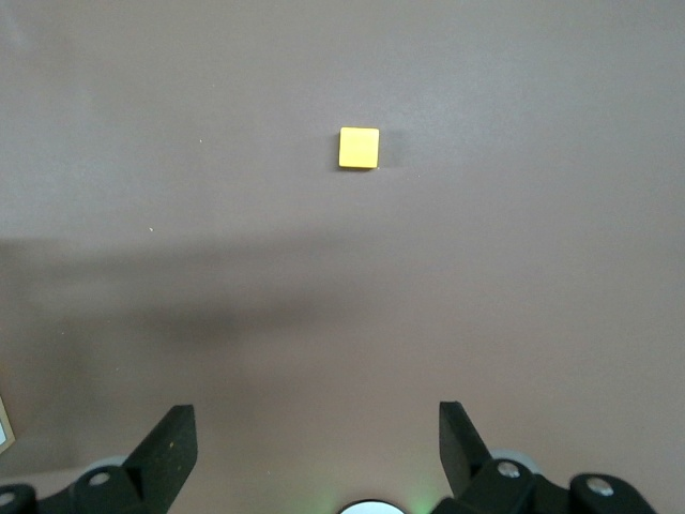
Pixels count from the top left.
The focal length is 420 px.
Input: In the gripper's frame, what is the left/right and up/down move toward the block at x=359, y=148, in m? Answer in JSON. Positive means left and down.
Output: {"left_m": -0.033, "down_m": -0.159}
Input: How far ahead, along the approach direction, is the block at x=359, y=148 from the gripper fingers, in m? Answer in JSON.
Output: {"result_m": 0.401}
